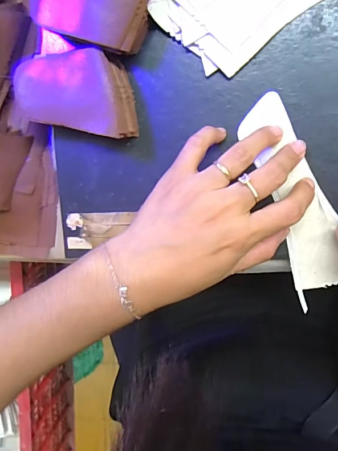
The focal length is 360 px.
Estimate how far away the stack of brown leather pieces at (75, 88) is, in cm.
27.0
